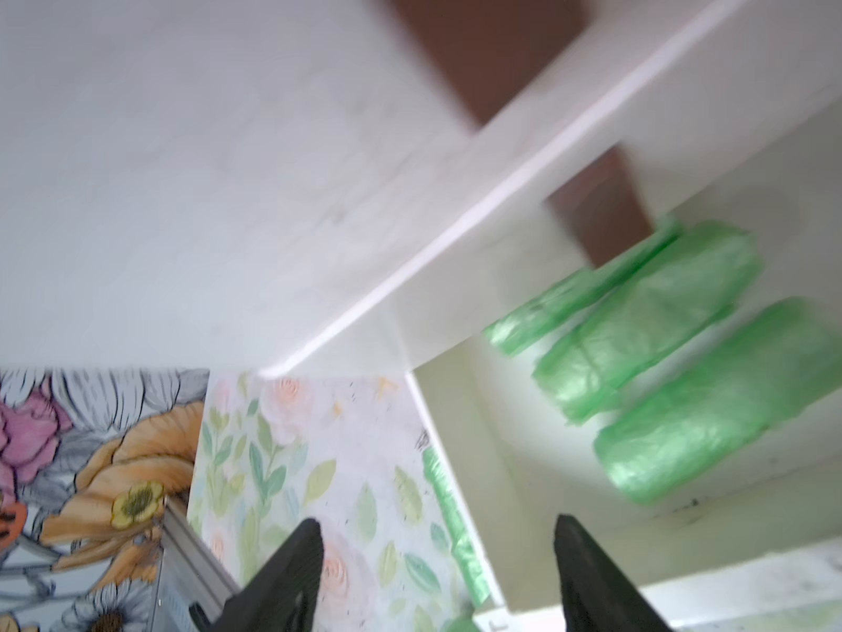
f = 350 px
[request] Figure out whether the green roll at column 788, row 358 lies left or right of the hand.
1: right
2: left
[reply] 1
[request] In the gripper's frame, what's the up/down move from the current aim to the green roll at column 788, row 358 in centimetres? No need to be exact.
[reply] 2 cm up
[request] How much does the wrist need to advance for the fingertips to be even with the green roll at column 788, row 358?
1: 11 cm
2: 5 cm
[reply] 2
